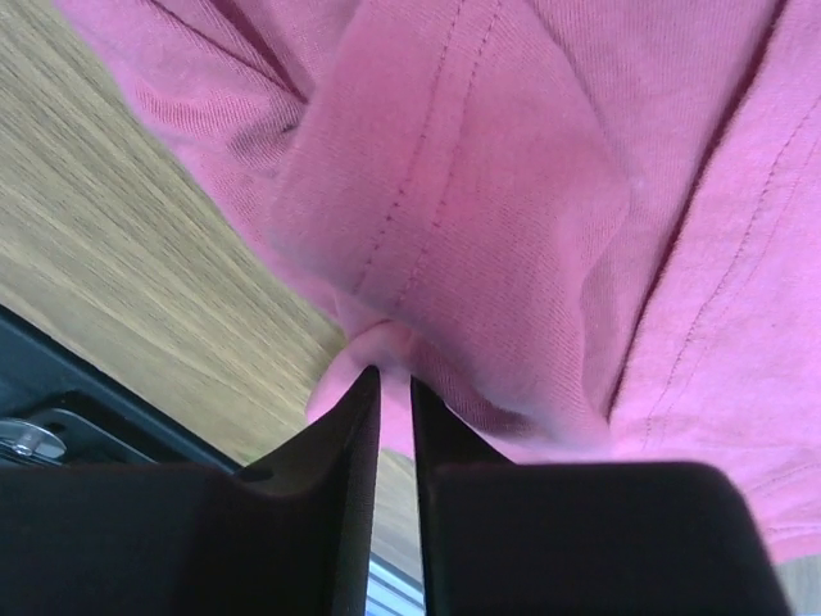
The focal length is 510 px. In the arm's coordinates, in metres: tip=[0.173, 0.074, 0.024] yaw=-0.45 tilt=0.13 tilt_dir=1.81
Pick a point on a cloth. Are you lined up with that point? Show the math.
Cloth: at (491, 182)
Spot straight below the gripper: (393, 377)
Gap right in the picture ≈ 0.022 m
Gap up in the picture ≈ 0.068 m
Picture right, in the arm's axes = (cos(yaw), sin(yaw)) = (cos(-0.45), sin(-0.45)) = (0.900, -0.435)
Picture up, in the arm's axes = (-sin(yaw), cos(yaw)) = (0.435, 0.900)
Move = gap right · picture right + gap up · picture up = 0.022 · (0.900, -0.435) + 0.068 · (0.435, 0.900) = (0.049, 0.052) m
Goal = tip + move = (0.173, 0.074) + (0.049, 0.052) = (0.222, 0.126) m
Distance to move = √(0.049² + 0.052²) = 0.071 m
Lined up (within 0.02 m)? 0.071 ≥ 0.02, so no
